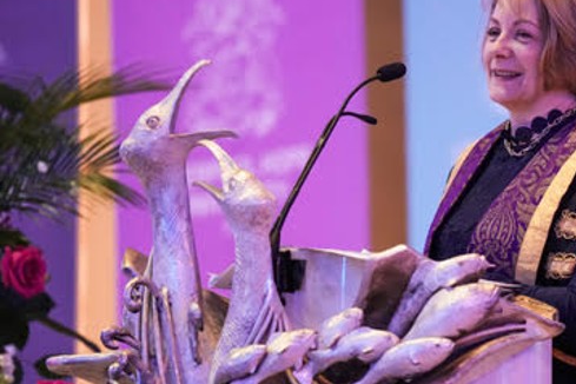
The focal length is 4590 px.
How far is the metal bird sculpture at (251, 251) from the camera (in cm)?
674.7
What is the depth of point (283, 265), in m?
6.833
